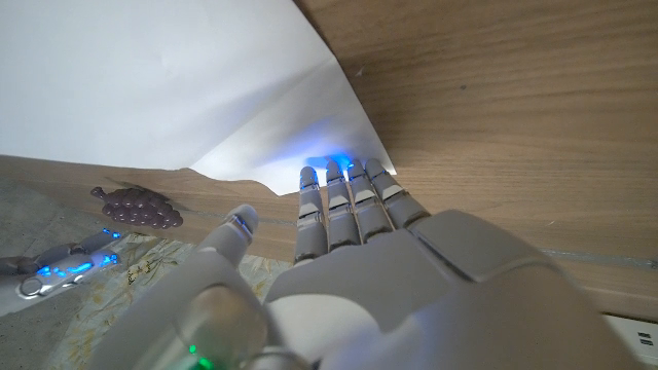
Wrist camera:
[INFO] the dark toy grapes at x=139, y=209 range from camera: 0.358 m
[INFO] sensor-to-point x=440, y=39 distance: 0.101 m
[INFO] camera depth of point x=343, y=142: 0.158 m
